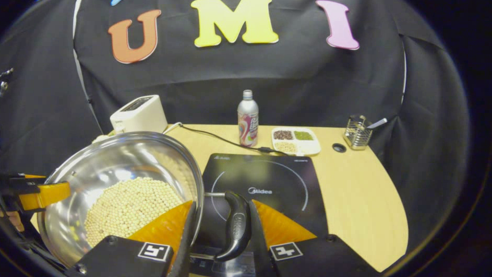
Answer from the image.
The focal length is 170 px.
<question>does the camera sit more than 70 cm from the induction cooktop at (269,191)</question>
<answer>No</answer>
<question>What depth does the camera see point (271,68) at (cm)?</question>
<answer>Around 66.9 cm</answer>
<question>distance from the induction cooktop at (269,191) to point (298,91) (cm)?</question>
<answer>Around 55.7 cm</answer>
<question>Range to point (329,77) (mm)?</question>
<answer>Around 653 mm</answer>
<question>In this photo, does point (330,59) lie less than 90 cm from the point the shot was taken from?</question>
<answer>Yes</answer>
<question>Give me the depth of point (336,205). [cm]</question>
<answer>Around 32.5 cm</answer>
